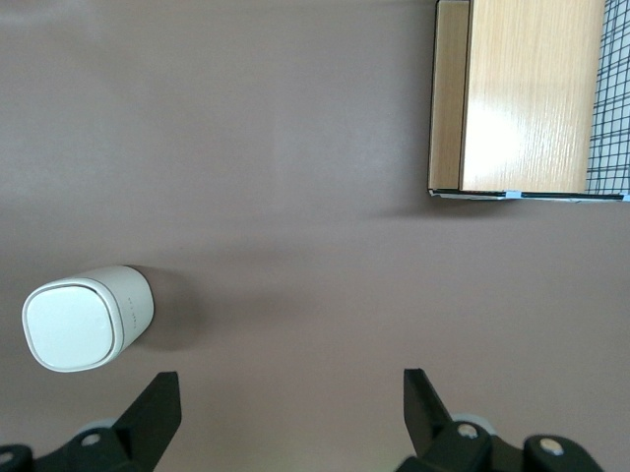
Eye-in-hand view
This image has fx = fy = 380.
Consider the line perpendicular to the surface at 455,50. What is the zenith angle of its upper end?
89 deg
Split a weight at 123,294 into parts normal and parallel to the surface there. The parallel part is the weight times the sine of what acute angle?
90 deg
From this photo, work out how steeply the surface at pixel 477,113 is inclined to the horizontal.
1 deg
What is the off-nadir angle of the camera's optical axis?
8 deg
